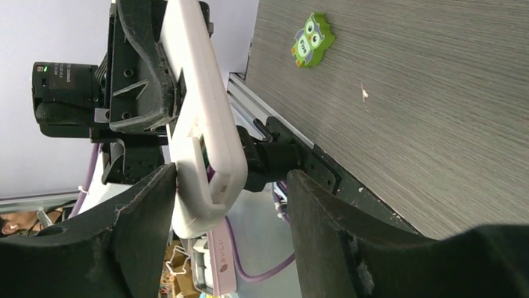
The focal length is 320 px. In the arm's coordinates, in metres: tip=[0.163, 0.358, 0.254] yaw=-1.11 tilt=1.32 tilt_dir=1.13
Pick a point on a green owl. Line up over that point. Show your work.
Green owl: pixel (315, 38)
Where the gripper would land: (526, 158)
Offset right in the picture ≈ -0.224 m
Offset up in the picture ≈ 0.145 m
Picture right, in the arm's axes = (cos(yaw), sin(yaw)) = (cos(-1.11), sin(-1.11)) = (0.445, -0.896)
Picture up, in the arm's axes = (-sin(yaw), cos(yaw)) = (0.896, 0.445)
Move = offset right · picture right + offset up · picture up = -0.224 · (0.445, -0.896) + 0.145 · (0.896, 0.445) = (0.030, 0.265) m
Goal = tip + move = (0.163, 0.358) + (0.030, 0.265) = (0.193, 0.623) m
Length of the move = √(0.030² + 0.265²) = 0.267 m
Lined up before the move (within 0.02 m)? 0.267 ≥ 0.02, so no
